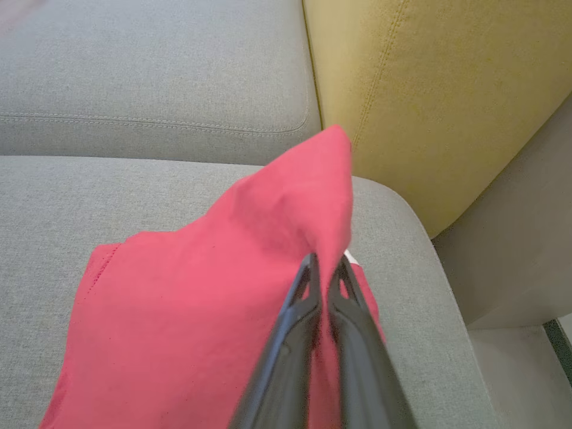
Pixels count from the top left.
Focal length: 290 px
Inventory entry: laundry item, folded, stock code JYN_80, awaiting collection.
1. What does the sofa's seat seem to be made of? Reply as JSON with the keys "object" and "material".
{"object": "sofa seat", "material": "woven fabric"}
2. Check which of the spot at pixel <265, 39> and the spot at pixel <439, 112> is farther from the camera.
spot at pixel <265, 39>
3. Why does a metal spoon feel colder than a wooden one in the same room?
Metal conducts heat away from your hand faster than wood does.
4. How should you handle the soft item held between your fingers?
Lift slowly, without tugging or snagging it.
5. Give me the depth of the spot at pixel <424, 338>. Measure in centimeters. Leave out the unit.
23.6
6. What distance separates the spot at pixel <467, 38> from the camera, in centimeters? Leave out the unit.
31.0
7. Is the grey cushion at pixel <0, 239> set back farther from the camera than the spot at pixel <264, 117>? Reply YES or NO.
NO
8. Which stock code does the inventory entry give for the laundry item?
Stock code JYN_80.
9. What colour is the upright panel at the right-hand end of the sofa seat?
The panel is a mustard yellow.
